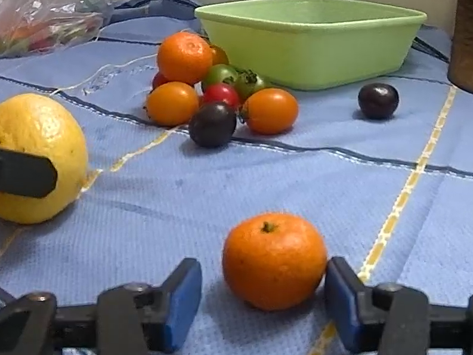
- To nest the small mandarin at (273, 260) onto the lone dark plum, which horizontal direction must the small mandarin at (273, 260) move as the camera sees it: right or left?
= right
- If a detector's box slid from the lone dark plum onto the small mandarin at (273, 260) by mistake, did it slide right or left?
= left
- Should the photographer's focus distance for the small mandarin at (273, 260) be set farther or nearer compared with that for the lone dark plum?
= nearer
